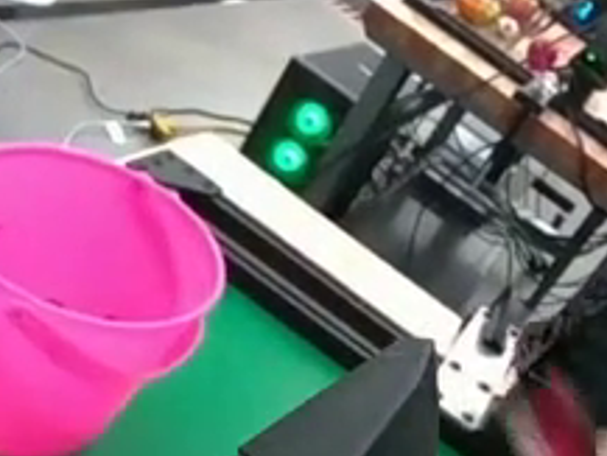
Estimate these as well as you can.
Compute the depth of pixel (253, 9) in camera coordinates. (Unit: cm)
~389.0 centimeters

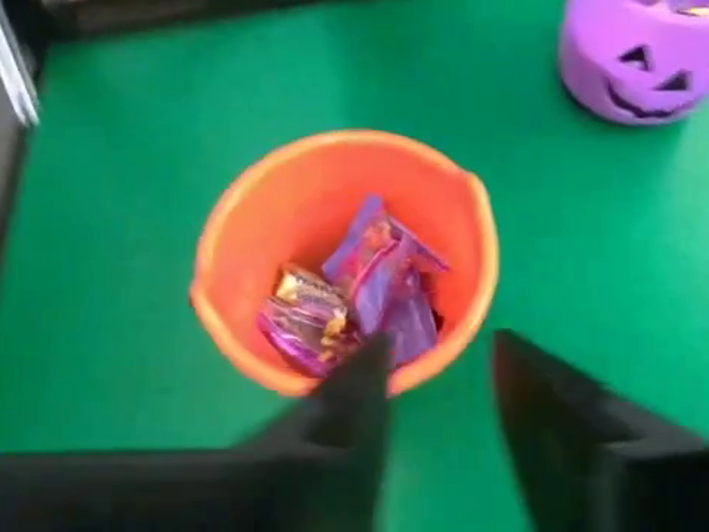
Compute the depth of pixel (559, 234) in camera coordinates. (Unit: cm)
~40.3 centimeters

